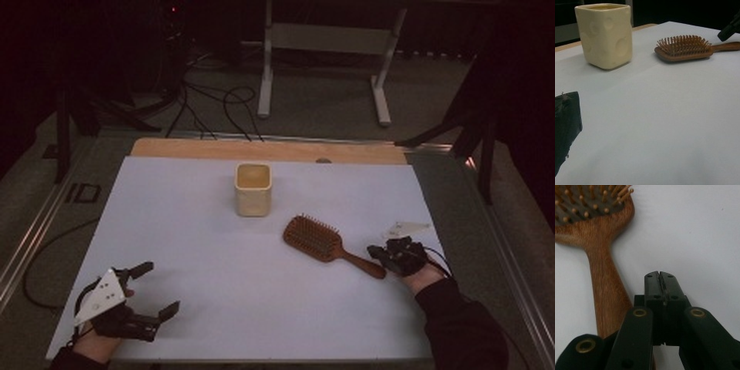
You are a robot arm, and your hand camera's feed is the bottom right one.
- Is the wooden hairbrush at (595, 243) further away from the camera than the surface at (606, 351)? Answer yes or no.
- Yes.
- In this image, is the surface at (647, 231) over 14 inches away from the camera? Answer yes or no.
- No.
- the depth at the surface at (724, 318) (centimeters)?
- The depth is 12.7 centimeters.
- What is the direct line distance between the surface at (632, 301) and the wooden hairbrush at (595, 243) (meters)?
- Somewhere around 0.052 meters.
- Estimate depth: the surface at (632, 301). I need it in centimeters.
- About 12.6 centimeters from the camera.
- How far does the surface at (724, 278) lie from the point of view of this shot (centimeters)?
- I'd estimate 14.0 centimeters.
